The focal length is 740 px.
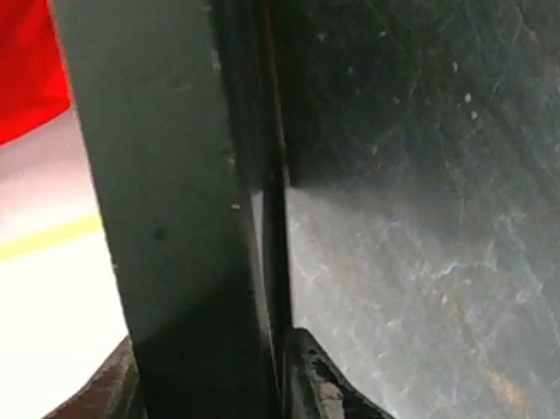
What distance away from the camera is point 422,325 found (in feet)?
1.252

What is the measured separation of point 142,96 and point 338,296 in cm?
36.0

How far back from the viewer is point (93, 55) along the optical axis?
91mm

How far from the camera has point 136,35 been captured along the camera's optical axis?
0.298 ft

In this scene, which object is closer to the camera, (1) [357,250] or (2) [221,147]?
(2) [221,147]

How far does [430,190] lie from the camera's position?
343 mm

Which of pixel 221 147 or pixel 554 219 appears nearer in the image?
pixel 221 147

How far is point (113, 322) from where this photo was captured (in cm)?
65.8

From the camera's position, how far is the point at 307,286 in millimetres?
475

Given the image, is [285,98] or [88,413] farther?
[285,98]

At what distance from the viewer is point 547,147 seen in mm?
280

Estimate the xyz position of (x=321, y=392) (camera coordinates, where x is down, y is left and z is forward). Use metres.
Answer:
(0.026, -0.006, 0.105)

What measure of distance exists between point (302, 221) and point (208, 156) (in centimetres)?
35.8

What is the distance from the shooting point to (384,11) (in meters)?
0.335

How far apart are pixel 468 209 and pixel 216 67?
0.819ft

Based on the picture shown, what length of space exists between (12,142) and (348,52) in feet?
1.301

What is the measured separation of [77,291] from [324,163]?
0.331m

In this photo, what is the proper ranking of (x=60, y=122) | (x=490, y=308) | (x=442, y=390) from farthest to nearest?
(x=60, y=122)
(x=442, y=390)
(x=490, y=308)

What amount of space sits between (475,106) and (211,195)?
22.5 cm

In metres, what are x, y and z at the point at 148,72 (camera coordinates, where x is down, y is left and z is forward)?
(-0.017, 0.017, 0.093)

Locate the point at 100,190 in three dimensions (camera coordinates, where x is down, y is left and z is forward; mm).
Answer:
(-2, 24, 99)

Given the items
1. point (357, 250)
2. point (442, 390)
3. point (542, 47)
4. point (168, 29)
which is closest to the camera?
point (168, 29)

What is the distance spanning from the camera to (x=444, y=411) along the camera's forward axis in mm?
386
